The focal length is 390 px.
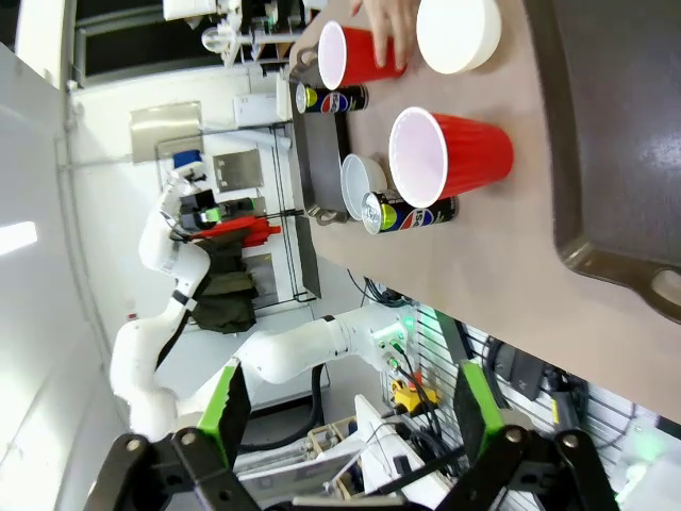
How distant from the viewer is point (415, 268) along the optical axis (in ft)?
2.00

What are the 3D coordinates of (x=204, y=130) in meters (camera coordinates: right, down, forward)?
(-1.495, -1.455, 3.868)

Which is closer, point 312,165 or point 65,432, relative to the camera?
point 312,165

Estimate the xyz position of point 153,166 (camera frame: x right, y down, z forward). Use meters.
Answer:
(-2.030, -1.048, 3.744)

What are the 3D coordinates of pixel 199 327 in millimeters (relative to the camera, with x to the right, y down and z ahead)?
(-1652, 739, 4242)

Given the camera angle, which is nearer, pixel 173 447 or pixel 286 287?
pixel 173 447

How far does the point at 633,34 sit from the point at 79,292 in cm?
441.3

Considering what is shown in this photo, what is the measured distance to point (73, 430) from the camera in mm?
2620

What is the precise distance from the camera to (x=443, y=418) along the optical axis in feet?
2.85

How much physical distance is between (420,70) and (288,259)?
4.11 metres

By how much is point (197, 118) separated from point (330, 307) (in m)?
2.50

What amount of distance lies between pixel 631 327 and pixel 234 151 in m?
4.23

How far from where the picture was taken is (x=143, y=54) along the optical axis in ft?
11.24

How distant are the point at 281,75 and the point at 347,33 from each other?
10.877ft

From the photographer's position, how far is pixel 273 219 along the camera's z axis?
4370 millimetres

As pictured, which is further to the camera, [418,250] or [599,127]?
[418,250]

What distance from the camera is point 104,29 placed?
3.20 meters

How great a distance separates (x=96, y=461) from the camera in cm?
284.9

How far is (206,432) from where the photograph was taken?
9.9 cm

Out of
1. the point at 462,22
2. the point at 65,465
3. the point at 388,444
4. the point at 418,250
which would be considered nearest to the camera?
the point at 462,22

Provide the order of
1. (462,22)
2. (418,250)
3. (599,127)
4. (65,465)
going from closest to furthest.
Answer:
1. (599,127)
2. (462,22)
3. (418,250)
4. (65,465)

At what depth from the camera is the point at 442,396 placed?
0.86 m

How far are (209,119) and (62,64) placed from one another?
1908 millimetres
